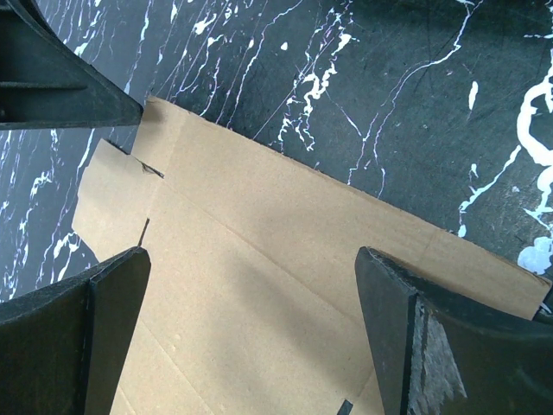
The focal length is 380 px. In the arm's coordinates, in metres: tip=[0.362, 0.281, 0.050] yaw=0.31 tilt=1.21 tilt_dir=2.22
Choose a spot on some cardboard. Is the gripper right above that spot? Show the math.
Cardboard: at (251, 229)
Spot straight below the gripper: (300, 260)
Offset right in the image ~ -0.030 m
Offset up in the image ~ 0.017 m
Image right, in the arm's axes = (cos(yaw), sin(yaw)) = (cos(0.31), sin(0.31)) = (0.952, 0.305)
Image up, in the arm's axes = (-sin(yaw), cos(yaw)) = (-0.305, 0.952)
Move = offset right * image right + offset up * image up = -0.030 * (0.952, 0.305) + 0.017 * (-0.305, 0.952) = (-0.034, 0.007) m
Goal = tip + move = (0.362, 0.281) + (-0.034, 0.007) = (0.328, 0.288) m
Length of the move = sqrt((-0.034)**2 + 0.007**2) = 0.035 m
Lined up (within 0.02 m)? 0.035 >= 0.02, so no
